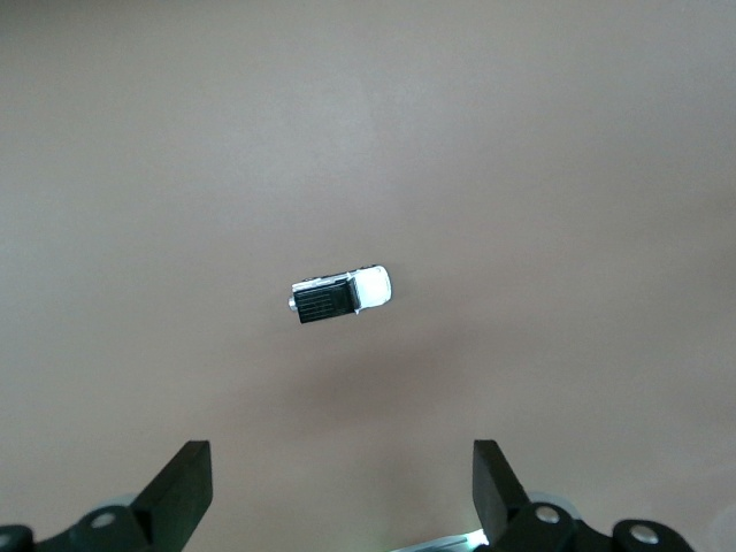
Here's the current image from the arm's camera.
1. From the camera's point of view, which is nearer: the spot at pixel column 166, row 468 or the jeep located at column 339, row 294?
spot at pixel column 166, row 468
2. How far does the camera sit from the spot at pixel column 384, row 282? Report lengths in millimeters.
575
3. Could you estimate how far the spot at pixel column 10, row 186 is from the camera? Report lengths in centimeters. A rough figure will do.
57
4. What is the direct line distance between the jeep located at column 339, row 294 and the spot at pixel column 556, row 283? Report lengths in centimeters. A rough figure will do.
30
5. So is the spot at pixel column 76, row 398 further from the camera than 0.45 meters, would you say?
Yes.
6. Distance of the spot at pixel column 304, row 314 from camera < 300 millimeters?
No.
